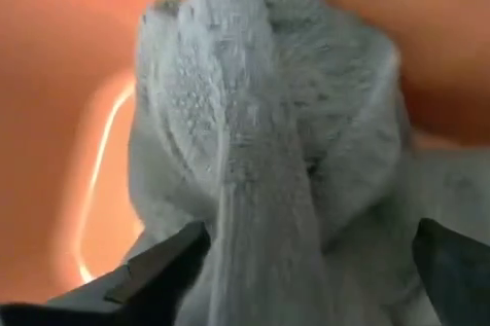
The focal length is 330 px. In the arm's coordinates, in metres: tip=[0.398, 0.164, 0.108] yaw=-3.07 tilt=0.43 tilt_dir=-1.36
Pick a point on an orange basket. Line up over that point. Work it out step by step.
Orange basket: pixel (31, 146)
Spot straight below the gripper: (311, 238)
Error right in the image: about -0.143 m
Error up in the image: about 0.041 m
Image right, in the arm's axes = (cos(yaw), sin(yaw)) = (cos(-3.07), sin(-3.07)) = (-0.997, -0.072)
Image up, in the arm's axes = (-sin(yaw), cos(yaw)) = (0.072, -0.997)
Move = error right * image right + error up * image up = -0.143 * (-0.997, -0.072) + 0.041 * (0.072, -0.997) = (0.146, -0.031) m
Target = tip + move = (0.398, 0.164) + (0.146, -0.031) = (0.544, 0.133) m
Distance to move = sqrt(0.146^2 + (-0.031)^2) = 0.149 m
Lined up to begin with (within 0.02 m)? 0.149 >= 0.02, so no
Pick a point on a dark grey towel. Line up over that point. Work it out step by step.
Dark grey towel: pixel (268, 115)
Spot straight below the gripper: (311, 238)
Error right in the image: about -0.011 m
Error up in the image: about 0.032 m
Image right, in the arm's axes = (cos(yaw), sin(yaw)) = (cos(-3.07), sin(-3.07)) = (-0.997, -0.072)
Image up, in the arm's axes = (-sin(yaw), cos(yaw)) = (0.072, -0.997)
Move = error right * image right + error up * image up = -0.011 * (-0.997, -0.072) + 0.032 * (0.072, -0.997) = (0.013, -0.031) m
Target = tip + move = (0.398, 0.164) + (0.013, -0.031) = (0.411, 0.133) m
Distance to move = sqrt(0.013^2 + (-0.031)^2) = 0.034 m
Lined up to begin with (within 0.02 m)? 0.034 >= 0.02, so no
